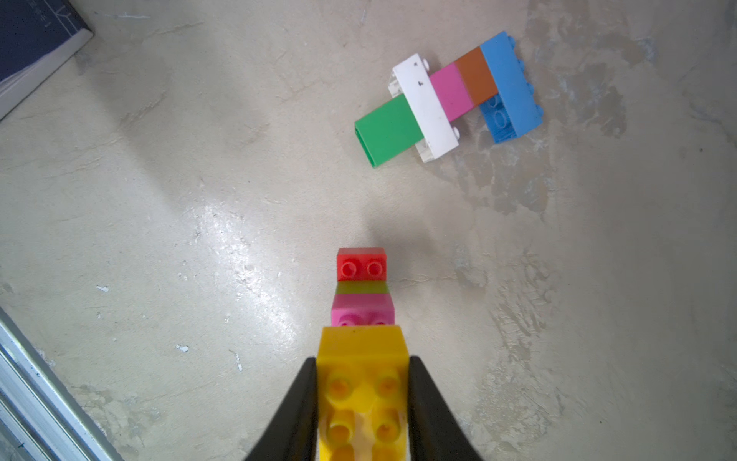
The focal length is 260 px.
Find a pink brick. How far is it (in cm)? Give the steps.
Position in the image: (449, 85)
Opposite edges: (438, 98), (464, 86)
Size in pixels = √((464 - 438)² + (98 - 86)²) = 29 px
Actual size ≈ 2.0 cm
Depth = focal length · actual size / size in pixels = 260 · 2.0 / 29 = 17.9 cm
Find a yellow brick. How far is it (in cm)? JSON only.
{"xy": [362, 354], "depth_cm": 8.5}
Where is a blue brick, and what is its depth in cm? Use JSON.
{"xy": [520, 108], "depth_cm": 18.2}
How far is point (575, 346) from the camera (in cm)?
24.4
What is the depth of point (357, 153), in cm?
21.5
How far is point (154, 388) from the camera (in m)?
0.238
